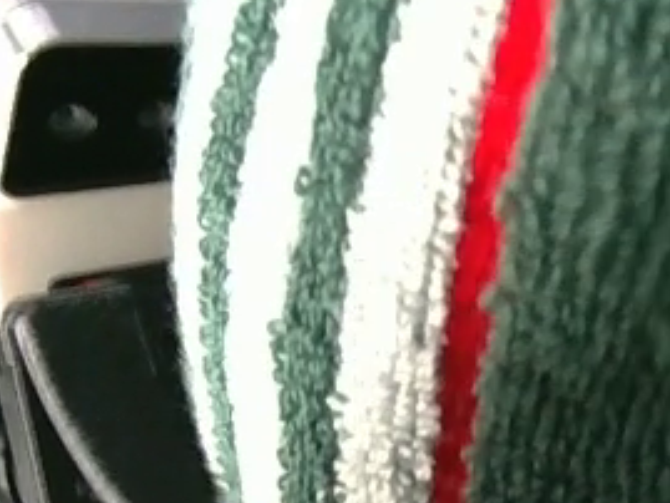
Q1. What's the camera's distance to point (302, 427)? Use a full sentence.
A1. In camera coordinates, point (302, 427) has a depth of 8.6 centimetres.

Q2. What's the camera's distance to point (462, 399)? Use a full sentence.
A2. In camera coordinates, point (462, 399) has a depth of 7.5 centimetres.

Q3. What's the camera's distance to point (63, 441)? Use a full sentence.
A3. In camera coordinates, point (63, 441) has a depth of 19.7 centimetres.

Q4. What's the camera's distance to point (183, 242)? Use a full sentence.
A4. In camera coordinates, point (183, 242) has a depth of 9.4 centimetres.

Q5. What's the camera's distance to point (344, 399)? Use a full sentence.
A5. In camera coordinates, point (344, 399) has a depth of 8.1 centimetres.

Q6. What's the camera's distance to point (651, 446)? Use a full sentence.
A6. In camera coordinates, point (651, 446) has a depth of 7.3 centimetres.

